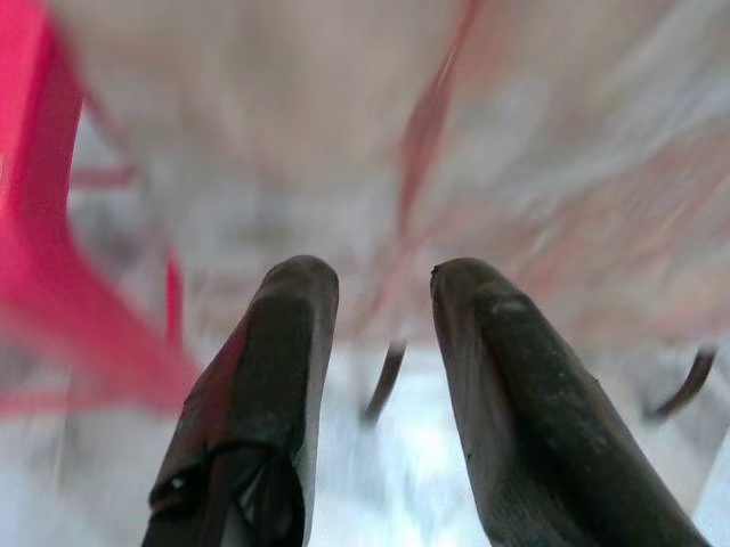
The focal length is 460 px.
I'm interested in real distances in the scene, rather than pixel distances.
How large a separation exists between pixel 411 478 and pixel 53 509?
0.475m

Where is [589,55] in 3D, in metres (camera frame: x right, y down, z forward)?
(0.077, -0.073, 0.156)

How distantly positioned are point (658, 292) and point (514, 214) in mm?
187

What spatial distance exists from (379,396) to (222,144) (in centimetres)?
48.5

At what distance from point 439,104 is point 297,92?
5.4cm

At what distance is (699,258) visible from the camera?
30.4 centimetres

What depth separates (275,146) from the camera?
19.3 cm

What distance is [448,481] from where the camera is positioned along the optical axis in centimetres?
67.5

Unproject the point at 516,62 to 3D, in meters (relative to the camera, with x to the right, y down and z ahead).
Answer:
(0.053, -0.072, 0.158)

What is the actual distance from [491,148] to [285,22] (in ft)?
0.328

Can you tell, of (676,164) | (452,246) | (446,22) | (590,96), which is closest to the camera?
(446,22)

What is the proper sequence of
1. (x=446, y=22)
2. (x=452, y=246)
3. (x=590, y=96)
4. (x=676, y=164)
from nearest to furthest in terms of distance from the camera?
1. (x=446, y=22)
2. (x=590, y=96)
3. (x=676, y=164)
4. (x=452, y=246)

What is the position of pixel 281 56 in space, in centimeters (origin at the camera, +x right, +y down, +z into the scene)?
(-2.7, -7.1, 15.3)

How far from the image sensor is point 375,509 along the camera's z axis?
0.647m

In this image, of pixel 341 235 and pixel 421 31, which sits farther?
pixel 341 235

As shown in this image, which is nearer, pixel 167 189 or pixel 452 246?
pixel 167 189

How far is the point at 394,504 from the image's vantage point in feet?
2.144

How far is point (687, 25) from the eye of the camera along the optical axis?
0.147 metres

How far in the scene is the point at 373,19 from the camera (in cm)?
14.3

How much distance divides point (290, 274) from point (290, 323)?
0.050 feet

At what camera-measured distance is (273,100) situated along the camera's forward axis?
170mm

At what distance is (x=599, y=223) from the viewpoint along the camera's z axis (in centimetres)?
26.1
